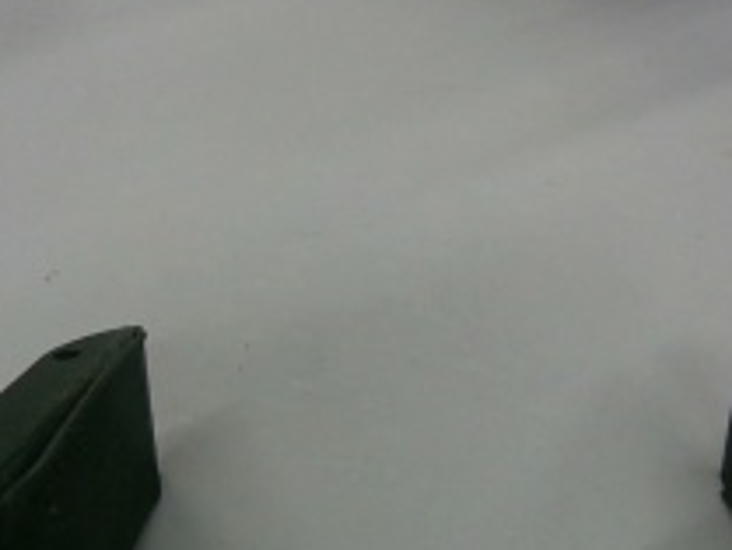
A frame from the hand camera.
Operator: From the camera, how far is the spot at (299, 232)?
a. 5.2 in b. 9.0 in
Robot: a
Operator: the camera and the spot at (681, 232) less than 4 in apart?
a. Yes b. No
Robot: b
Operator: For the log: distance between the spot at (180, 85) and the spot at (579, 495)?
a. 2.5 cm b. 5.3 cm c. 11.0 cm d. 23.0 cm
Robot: c
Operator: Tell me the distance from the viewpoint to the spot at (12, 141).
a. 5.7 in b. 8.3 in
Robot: a
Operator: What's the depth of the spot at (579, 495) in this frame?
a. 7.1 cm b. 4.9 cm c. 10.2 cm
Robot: c
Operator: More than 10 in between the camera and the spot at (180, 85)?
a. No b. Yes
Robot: a
